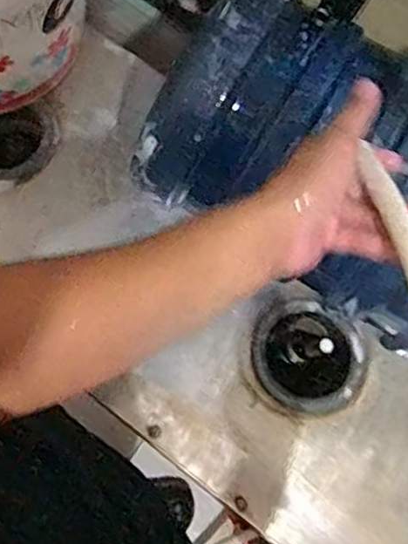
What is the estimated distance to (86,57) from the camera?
818 millimetres

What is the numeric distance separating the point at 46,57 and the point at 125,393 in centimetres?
39.1

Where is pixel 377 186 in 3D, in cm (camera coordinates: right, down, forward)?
(12.0, -6.3, 48.6)

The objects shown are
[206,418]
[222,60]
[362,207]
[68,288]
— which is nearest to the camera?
[68,288]

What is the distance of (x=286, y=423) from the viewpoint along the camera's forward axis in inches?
30.68

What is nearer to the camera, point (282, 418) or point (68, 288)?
point (68, 288)

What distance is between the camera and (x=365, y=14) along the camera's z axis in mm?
1179

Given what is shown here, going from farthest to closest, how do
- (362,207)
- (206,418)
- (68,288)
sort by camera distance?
(206,418) > (362,207) > (68,288)

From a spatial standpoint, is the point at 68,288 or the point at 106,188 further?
the point at 106,188

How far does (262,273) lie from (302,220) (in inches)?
1.73

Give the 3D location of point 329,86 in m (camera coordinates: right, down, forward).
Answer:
(0.105, -0.159, 0.570)

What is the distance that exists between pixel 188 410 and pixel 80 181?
0.962 feet

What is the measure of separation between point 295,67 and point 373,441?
0.461m

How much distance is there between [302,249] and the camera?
45.4 centimetres

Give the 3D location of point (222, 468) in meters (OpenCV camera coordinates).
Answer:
(0.015, 0.208, 0.765)

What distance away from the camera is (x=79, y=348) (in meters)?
0.403

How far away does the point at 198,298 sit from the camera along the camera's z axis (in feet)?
1.391

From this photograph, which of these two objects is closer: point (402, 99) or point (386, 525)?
point (402, 99)

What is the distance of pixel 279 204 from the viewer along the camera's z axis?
43.2 centimetres

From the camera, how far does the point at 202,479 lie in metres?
0.760

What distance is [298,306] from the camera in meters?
0.802

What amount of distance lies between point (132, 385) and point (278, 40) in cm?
41.0

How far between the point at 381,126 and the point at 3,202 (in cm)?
44.7
